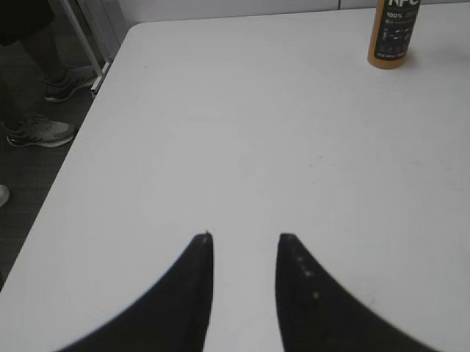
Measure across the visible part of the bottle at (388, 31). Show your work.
Real span ≈ 4.9 cm
Edges: (373, 28), (410, 36)
Span in the image = √((410 − 373)² + (36 − 28)²) = 38 px
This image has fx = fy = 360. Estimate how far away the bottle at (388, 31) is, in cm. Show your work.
Depth = focal length × real span / span in the image = 360 × 4.9 / 38 = 46.4 cm
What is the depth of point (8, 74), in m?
1.797
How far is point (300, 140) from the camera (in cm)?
43.9
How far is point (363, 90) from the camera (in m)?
0.488
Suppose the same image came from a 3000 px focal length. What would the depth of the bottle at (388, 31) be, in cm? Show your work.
Depth = focal length × real span / span in the image = 3000 × 4.9 / 38 = 386.8 cm
